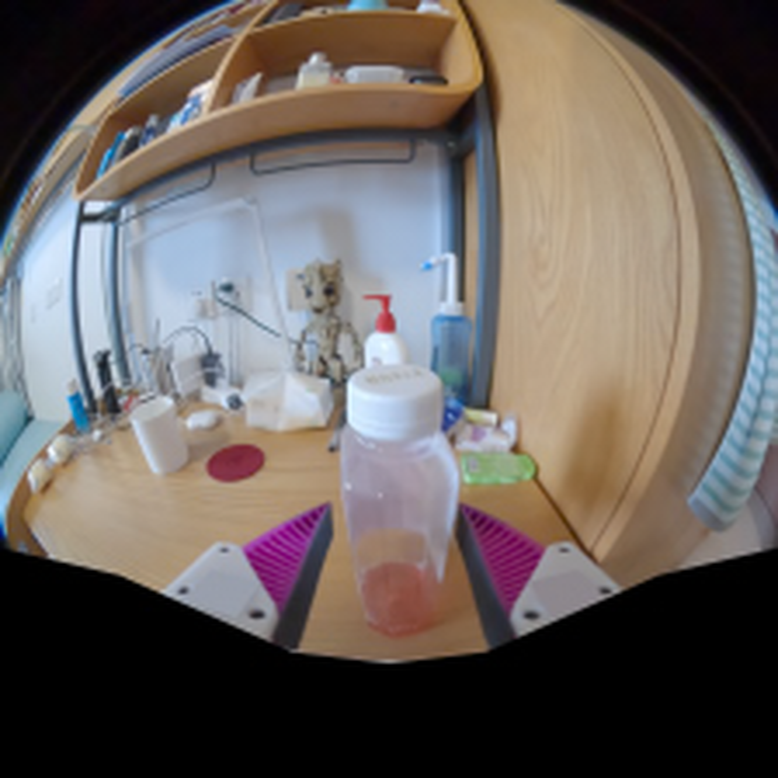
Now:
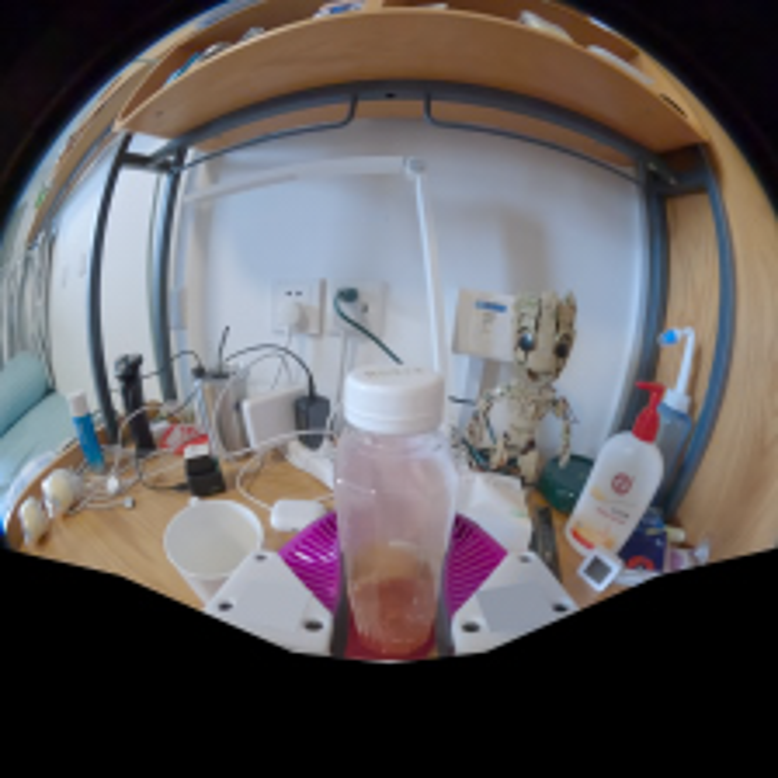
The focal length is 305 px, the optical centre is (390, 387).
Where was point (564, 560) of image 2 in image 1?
hidden
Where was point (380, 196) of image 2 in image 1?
[241, 220]
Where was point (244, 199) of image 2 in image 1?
[162, 235]
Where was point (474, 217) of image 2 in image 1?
[299, 220]
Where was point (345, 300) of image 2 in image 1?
[224, 291]
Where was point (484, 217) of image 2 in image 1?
[306, 218]
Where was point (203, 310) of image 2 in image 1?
[143, 315]
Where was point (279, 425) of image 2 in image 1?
[193, 375]
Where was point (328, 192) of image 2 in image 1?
[211, 223]
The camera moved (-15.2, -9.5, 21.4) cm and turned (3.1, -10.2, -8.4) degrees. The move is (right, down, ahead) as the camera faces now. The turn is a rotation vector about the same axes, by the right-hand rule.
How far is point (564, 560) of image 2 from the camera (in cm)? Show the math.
In image 1: hidden, so can't triangulate
Estimated depth: about 23.8 cm
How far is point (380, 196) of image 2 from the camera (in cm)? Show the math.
In image 1: (241, 220)
Lens distortion: too large to triangulate
Estimated depth: about 36.4 cm
